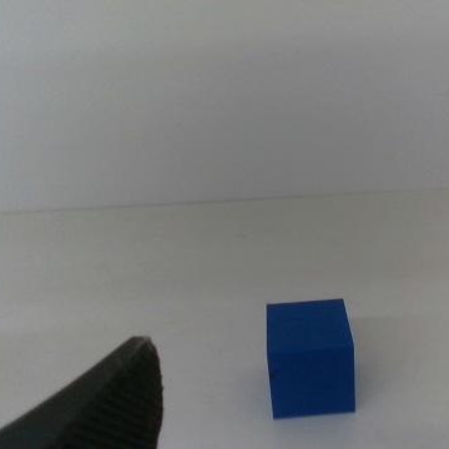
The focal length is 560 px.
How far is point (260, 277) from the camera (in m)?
0.494
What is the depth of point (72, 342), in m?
0.420
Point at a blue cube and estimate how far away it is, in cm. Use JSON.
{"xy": [309, 338], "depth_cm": 32.2}
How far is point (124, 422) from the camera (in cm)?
9.7
